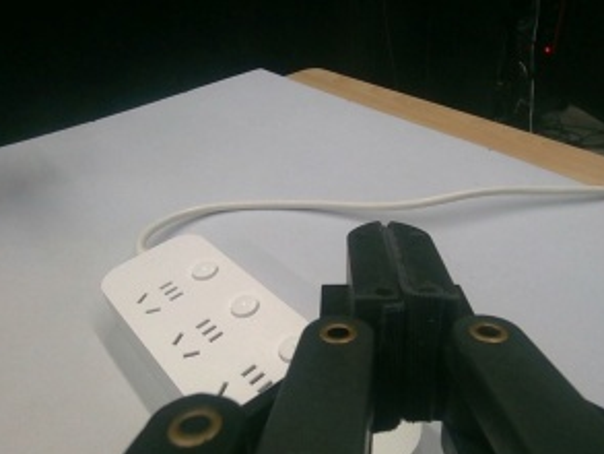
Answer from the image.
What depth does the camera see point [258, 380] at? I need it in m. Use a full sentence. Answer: The estimated depth of point [258, 380] from the camera is 0.210 meters.
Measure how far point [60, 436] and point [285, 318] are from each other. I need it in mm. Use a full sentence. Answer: Point [60, 436] and point [285, 318] are 125 millimeters apart.
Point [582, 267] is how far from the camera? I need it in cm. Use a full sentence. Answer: Seen from the camera, point [582, 267] lies at a depth of 28.6 centimeters.
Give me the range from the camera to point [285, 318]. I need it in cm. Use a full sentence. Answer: The estimated depth of point [285, 318] from the camera is 23.8 centimeters.
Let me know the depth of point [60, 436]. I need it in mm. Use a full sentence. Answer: From the viewpoint of this photo, point [60, 436] is 231 millimeters away.
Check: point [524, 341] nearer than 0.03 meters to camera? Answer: No
